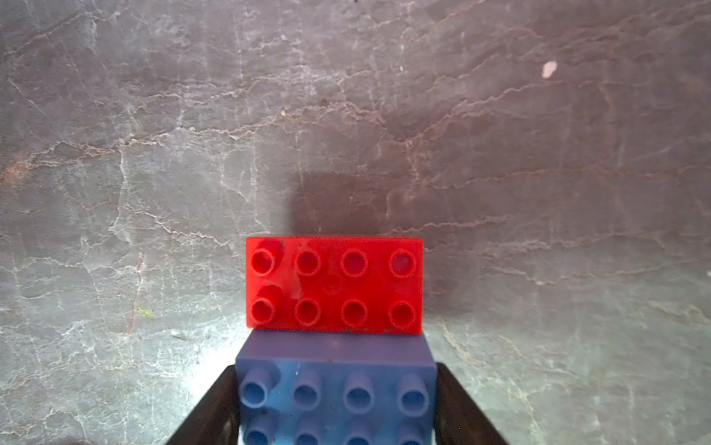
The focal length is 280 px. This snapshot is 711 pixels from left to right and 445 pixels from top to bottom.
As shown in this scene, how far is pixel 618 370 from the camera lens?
0.137 meters

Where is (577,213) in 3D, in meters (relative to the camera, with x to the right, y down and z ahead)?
(0.101, -0.004, 0.135)

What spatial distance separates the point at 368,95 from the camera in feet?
0.437

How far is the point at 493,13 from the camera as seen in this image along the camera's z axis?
132mm

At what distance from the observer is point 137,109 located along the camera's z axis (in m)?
0.134

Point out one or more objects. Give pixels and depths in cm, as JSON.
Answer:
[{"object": "red studded plastic brick", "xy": [333, 285], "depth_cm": 9.7}, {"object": "grey table", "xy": [117, 154], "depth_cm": 13.5}]

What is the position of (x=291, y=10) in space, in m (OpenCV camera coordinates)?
(-0.031, -0.095, 0.132)

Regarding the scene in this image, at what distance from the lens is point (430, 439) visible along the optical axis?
8.5 cm

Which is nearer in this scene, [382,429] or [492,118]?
[382,429]

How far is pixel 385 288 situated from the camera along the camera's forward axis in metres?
0.097

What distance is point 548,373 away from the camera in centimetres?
13.7

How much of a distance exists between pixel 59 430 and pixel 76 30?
7.87 inches

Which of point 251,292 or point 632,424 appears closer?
point 251,292

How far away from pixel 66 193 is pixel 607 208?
0.267m

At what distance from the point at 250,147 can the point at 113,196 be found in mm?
77

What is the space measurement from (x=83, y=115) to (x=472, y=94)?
0.195 metres

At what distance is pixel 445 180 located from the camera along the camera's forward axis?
0.134 metres
